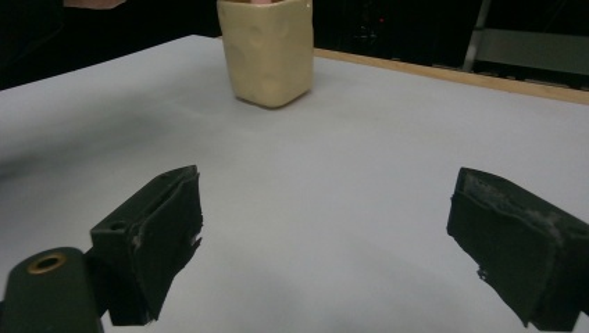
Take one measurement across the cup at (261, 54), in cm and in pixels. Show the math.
Physical size ≈ 9.9 cm
Edge pixels: (225, 54), (313, 54)
Size in the image = 313 - 225 = 88 px
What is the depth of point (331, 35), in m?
1.69
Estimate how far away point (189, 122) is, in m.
0.34
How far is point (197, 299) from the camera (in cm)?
17.1
